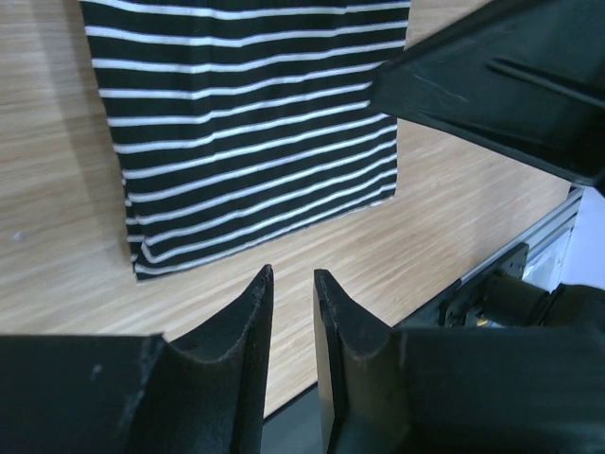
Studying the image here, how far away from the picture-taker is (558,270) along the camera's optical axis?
2.224ft

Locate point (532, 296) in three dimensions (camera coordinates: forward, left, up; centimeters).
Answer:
(42.2, -26.3, -7.7)

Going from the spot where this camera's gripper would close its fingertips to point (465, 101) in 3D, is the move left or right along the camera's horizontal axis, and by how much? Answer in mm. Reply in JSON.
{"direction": "right", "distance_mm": 56}

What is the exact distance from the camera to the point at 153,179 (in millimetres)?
150

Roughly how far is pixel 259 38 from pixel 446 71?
0.269ft

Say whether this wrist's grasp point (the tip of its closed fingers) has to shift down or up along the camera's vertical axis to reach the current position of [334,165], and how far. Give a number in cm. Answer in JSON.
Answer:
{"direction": "up", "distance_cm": 5.4}

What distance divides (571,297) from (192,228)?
0.409 metres

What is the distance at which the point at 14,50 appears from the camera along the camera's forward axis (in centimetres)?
13.1

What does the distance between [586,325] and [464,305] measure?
115 millimetres

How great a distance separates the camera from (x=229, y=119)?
0.164 metres

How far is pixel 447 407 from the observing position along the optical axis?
0.030 m

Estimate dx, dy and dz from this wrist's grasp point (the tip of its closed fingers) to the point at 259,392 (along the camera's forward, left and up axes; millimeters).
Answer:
(-67, 6, -18)

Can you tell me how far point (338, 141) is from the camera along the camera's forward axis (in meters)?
0.209

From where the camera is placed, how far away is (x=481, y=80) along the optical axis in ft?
0.381

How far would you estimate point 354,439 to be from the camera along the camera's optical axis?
0.206ft

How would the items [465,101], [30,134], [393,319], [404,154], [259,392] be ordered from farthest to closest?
[393,319] > [404,154] > [30,134] > [465,101] > [259,392]

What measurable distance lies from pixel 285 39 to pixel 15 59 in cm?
10.4

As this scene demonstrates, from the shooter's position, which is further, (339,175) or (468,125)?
(339,175)

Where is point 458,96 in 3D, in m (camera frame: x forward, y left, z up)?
(0.120, -0.050, 0.043)

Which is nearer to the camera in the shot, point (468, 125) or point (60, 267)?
point (468, 125)

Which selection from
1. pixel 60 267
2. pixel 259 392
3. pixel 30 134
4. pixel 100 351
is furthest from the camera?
pixel 60 267

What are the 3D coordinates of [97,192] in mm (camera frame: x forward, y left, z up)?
(162, 91, 16)

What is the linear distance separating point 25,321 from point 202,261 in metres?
0.079

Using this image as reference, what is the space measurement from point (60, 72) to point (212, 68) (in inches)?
2.25

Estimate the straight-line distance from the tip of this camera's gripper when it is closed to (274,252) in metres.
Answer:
0.090

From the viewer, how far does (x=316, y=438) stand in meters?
0.336

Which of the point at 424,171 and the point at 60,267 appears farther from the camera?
the point at 424,171
